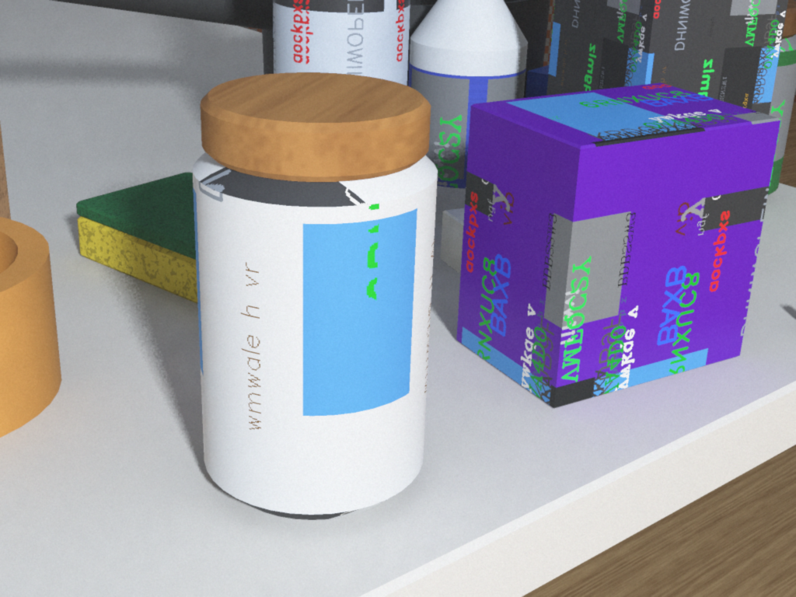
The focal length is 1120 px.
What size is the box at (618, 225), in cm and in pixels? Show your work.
Actual span ≈ 11.6 cm
Edges: (608, 393), (627, 86)
Span in pixels = √((627 − 608)² + (393 − 86)²) = 308 px
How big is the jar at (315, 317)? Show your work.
Actual span ≈ 12.6 cm
Edges: (315, 72), (315, 519)
Span in pixels = 519 − 72 = 447 px
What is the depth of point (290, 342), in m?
0.291
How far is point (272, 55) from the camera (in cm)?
63.6
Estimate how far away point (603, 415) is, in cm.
38.2
